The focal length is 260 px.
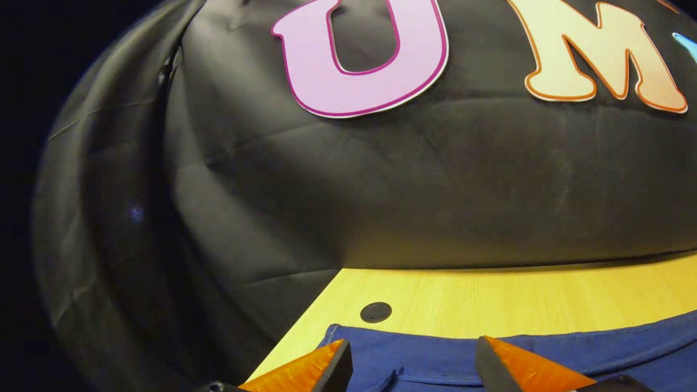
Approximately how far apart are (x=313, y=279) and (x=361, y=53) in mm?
538

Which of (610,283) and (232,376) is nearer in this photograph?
(610,283)

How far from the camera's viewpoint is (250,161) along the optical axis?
497 mm

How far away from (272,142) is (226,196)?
200 millimetres

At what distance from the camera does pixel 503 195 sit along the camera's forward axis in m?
0.324

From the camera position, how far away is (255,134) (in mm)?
466

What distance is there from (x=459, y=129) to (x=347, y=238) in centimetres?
30.0

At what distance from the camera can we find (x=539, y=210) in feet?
1.005

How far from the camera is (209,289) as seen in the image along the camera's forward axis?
1.969ft

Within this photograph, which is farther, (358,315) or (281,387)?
(358,315)

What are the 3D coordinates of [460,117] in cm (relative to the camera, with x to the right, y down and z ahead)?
(14.1, -12.4, 30.9)

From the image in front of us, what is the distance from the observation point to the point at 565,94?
23.3cm

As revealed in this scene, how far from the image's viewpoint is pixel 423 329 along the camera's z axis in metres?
0.315

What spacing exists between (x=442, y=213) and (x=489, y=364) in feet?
0.991

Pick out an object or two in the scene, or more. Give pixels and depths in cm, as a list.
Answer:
- jeans (581, 354): 14.8 cm
- wooden table (542, 300): 27.3 cm

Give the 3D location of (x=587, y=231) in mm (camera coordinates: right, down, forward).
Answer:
(368, 47, 275)

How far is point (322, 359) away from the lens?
0.358 feet

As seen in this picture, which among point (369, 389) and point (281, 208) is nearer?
point (369, 389)
